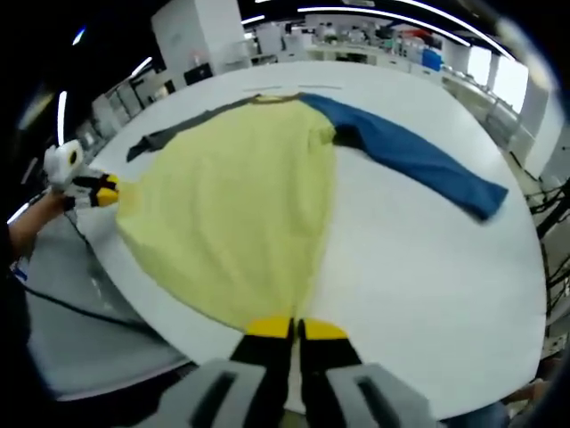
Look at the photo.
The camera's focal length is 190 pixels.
Operator: What distance is the surface at (153, 168) from the camera at, in inches? Answer in JSON.
Robot: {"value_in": 10.3}
Operator: Which object lies further away from the lens, the surface at (401, 256) or the surface at (337, 334)? Answer in JSON.
Robot: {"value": "surface at (401, 256)"}
Operator: is the surface at (365, 155) further away than 5 inches from cam
Answer in JSON.
Robot: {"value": true}
Operator: Give me the range from the camera to the surface at (193, 192). Use inches. Answer in JSON.
Robot: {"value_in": 7.5}
Operator: At what distance from the camera does the surface at (189, 347) appear, in inches? Answer in JSON.
Robot: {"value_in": 4.9}
Operator: Please compute the straight-line distance between the surface at (401, 256) and the surface at (193, 192). Use inches. Answer in JSON.
Robot: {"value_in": 8.7}
Operator: distance the surface at (365, 155) and the surface at (153, 168)
Use inches. Answer in JSON.
Robot: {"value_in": 13.8}
